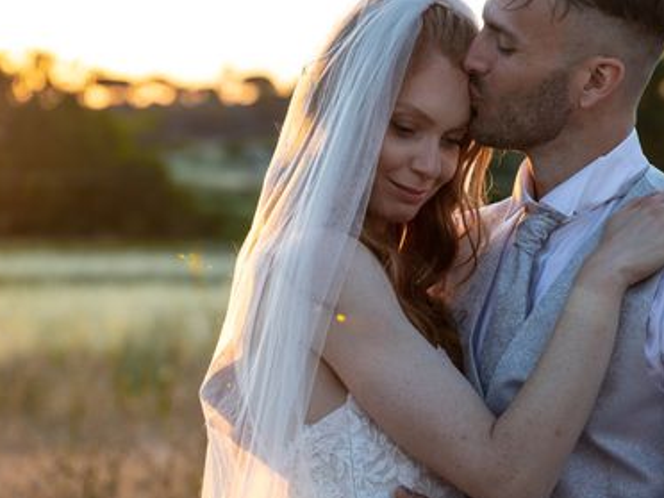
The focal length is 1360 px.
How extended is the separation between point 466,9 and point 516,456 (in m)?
1.11

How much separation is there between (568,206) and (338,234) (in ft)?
1.78

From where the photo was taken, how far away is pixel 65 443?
30.7 feet

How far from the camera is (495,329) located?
9.83 feet

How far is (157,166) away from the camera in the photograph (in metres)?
47.6

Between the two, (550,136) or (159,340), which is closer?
(550,136)

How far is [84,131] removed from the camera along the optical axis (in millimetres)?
46677

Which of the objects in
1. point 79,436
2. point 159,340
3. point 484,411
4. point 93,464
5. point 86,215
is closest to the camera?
point 484,411

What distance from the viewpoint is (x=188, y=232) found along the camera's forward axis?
44.6 m

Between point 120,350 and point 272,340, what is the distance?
11.6 m

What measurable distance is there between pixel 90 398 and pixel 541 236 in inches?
366

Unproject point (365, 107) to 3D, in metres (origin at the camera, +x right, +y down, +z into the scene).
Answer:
(0.07, -0.31, 3.03)

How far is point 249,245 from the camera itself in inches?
126

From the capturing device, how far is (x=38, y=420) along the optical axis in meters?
11.6

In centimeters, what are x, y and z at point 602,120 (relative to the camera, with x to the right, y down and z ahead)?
(61, -29, 312)

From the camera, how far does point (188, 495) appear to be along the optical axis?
6654 mm

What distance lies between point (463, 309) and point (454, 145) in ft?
1.29

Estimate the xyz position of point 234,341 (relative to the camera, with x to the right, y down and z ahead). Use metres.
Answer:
(-0.22, 0.21, 3.09)

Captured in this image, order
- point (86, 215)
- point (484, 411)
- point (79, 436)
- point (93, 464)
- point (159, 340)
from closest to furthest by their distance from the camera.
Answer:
point (484, 411) < point (93, 464) < point (79, 436) < point (159, 340) < point (86, 215)

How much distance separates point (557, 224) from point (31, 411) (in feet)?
31.2

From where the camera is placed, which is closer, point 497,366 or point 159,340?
point 497,366

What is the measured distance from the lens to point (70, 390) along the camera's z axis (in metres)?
12.5

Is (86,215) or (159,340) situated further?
(86,215)
